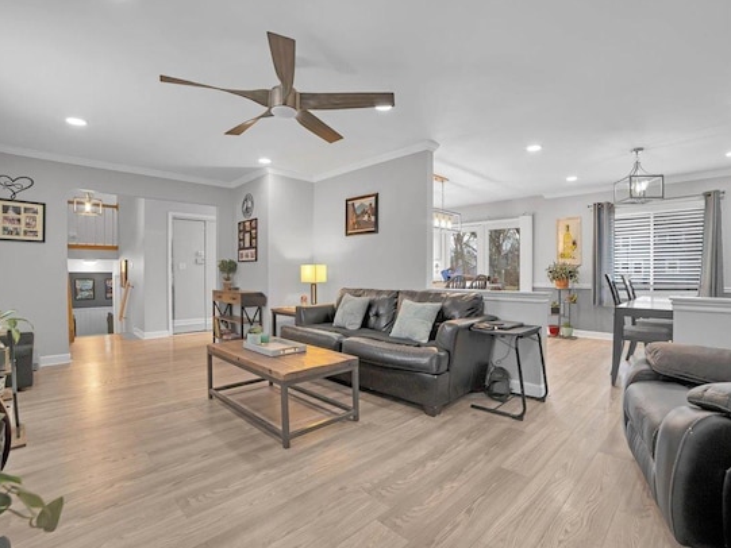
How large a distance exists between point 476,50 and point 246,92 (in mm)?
1479

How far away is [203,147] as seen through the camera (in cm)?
451

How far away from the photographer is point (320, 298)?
19.1ft

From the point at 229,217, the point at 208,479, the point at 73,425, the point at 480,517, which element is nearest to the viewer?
the point at 480,517

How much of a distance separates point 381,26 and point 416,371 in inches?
92.7

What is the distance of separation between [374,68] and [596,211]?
499cm

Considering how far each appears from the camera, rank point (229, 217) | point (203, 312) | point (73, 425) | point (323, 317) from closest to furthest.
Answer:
point (73, 425), point (323, 317), point (229, 217), point (203, 312)

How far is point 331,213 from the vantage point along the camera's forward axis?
556 centimetres

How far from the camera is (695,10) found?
2.01m

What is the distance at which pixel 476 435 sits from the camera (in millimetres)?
2610

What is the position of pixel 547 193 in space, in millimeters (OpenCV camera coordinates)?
(3234, -1420, 6686)

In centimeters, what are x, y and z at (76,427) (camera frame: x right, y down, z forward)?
(-206, 110, 285)

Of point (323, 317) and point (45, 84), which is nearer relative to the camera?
point (45, 84)

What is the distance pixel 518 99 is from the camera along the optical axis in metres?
3.12

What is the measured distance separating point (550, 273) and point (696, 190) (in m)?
2.27

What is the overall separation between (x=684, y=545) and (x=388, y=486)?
126cm

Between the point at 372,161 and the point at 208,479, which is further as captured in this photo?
the point at 372,161

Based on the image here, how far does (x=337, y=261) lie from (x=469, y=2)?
12.3ft

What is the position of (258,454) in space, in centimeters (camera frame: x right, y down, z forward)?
(-65, 111, 240)

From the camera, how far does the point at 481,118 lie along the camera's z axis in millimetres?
3525

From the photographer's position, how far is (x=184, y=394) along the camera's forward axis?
3568mm

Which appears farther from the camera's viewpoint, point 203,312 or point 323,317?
point 203,312

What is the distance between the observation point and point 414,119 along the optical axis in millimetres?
3544
